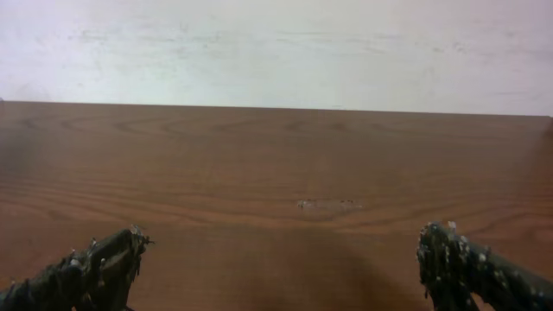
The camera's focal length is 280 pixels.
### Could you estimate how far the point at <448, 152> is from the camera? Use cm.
About 46.7 cm

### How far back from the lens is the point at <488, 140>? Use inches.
About 19.8 in

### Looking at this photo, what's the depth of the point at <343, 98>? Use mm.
About 596 mm

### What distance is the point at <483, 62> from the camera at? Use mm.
About 544 mm

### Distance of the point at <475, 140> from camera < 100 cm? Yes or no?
Yes

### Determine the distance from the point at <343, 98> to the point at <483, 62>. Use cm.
About 27.5 cm

